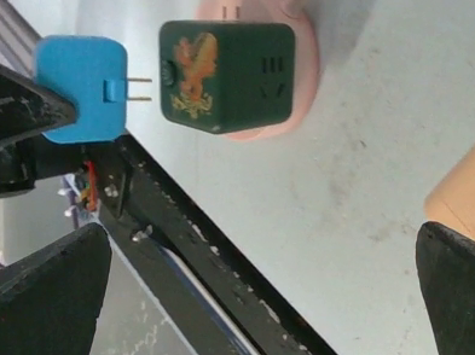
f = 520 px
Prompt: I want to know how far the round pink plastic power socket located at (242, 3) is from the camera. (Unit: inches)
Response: 12.6

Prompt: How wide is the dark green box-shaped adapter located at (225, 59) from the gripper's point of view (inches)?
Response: 2.9

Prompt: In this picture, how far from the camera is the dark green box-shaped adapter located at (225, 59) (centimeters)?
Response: 26.0

